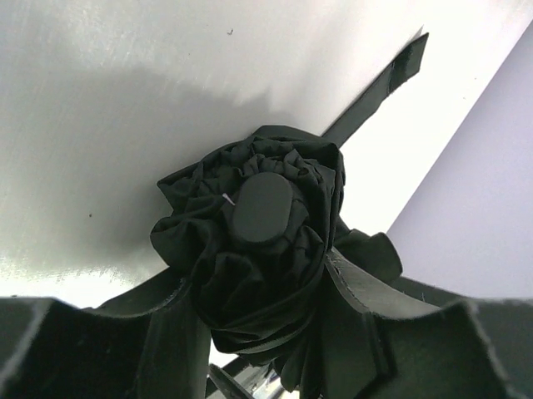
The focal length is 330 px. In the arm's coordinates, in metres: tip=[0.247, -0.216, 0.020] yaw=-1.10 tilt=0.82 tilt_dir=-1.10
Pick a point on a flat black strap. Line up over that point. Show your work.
Flat black strap: at (379, 83)
Spot straight below the gripper: (228, 210)
Gap right in the picture: about 0.129 m
Gap up in the picture: about 0.013 m
Picture right, in the arm's axes = (cos(yaw), sin(yaw)) = (cos(-1.10), sin(-1.10)) = (0.454, -0.891)
Picture up, in the arm's axes = (-sin(yaw), cos(yaw)) = (0.891, 0.454)
Move = gap right * picture right + gap up * picture up = 0.129 * (0.454, -0.891) + 0.013 * (0.891, 0.454) = (0.070, -0.109) m
Target = tip + move = (0.247, -0.216) + (0.070, -0.109) = (0.317, -0.325) m
Distance to move = sqrt(0.070^2 + (-0.109)^2) = 0.130 m
Lined up before the move (within 0.02 m)? 0.130 >= 0.02, so no
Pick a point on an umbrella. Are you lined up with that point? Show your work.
Umbrella: at (200, 216)
Spot straight below the gripper: (228, 210)
Gap right in the picture: about -0.027 m
Gap up in the picture: about 0.043 m
Picture right, in the arm's axes = (cos(yaw), sin(yaw)) = (cos(-1.10), sin(-1.10)) = (0.454, -0.891)
Picture up, in the arm's axes = (-sin(yaw), cos(yaw)) = (0.891, 0.454)
Move = gap right * picture right + gap up * picture up = -0.027 * (0.454, -0.891) + 0.043 * (0.891, 0.454) = (0.026, 0.044) m
Target = tip + move = (0.247, -0.216) + (0.026, 0.044) = (0.273, -0.172) m
Distance to move = sqrt(0.026^2 + 0.044^2) = 0.051 m
Lined up (within 0.02 m)? 0.051 >= 0.02, so no
